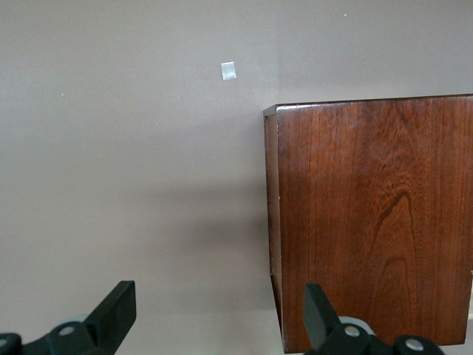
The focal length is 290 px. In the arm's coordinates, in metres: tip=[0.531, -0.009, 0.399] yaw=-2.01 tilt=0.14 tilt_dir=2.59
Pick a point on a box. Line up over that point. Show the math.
Box: pixel (369, 222)
Going straight down, the gripper lands at: (236, 165)
Error right in the image: about 0.174 m
Error up in the image: about -0.039 m
Image right, in the arm's axes = (cos(yaw), sin(yaw)) = (cos(-2.01), sin(-2.01)) = (-0.425, -0.905)
Image up, in the arm's axes = (-sin(yaw), cos(yaw)) = (0.905, -0.425)
Move = error right * image right + error up * image up = 0.174 * (-0.425, -0.905) + (-0.039) * (0.905, -0.425) = (-0.109, -0.141) m
Target = tip + move = (0.531, -0.009) + (-0.109, -0.141) = (0.422, -0.150) m
Distance to move = sqrt((-0.109)^2 + (-0.141)^2) = 0.178 m
Lined up before moving (within 0.02 m)? 0.178 >= 0.02, so no
